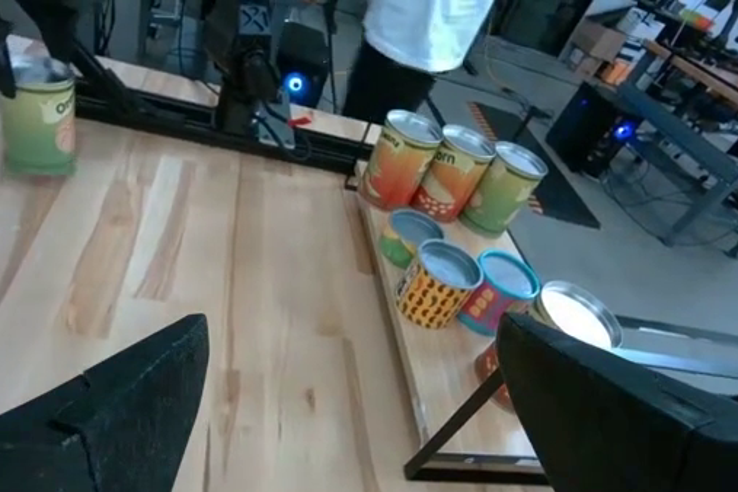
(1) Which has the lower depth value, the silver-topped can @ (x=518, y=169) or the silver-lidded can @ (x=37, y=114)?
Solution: the silver-lidded can
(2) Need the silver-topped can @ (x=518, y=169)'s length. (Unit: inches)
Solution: 4.4 inches
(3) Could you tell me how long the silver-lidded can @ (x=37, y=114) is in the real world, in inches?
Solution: 4.6 inches
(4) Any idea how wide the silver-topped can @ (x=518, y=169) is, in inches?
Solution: 2.3 inches
